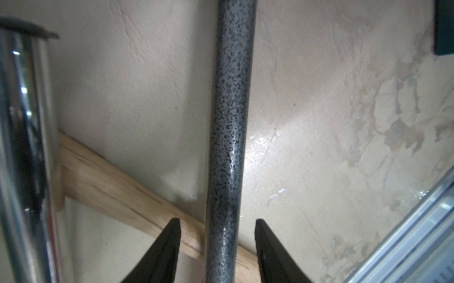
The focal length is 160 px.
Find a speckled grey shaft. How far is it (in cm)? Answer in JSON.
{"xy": [237, 11], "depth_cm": 8.8}
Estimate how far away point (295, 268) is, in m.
0.06
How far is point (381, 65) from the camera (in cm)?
13.2
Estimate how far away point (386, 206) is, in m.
0.17
